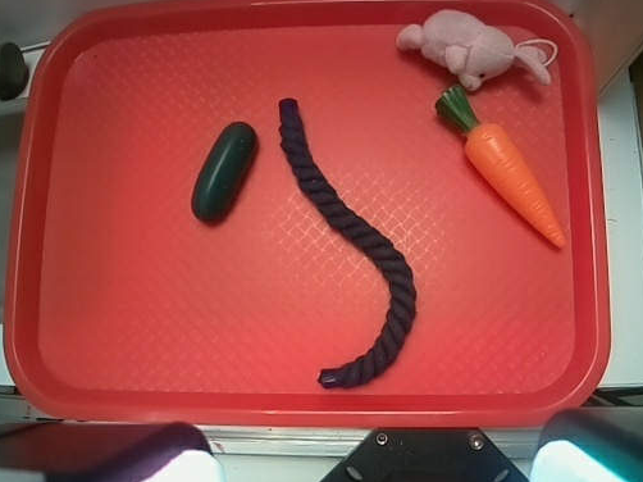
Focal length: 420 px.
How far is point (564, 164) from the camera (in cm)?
29.5
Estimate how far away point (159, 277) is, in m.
0.296
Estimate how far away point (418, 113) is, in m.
0.301
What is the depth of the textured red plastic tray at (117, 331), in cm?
29.9
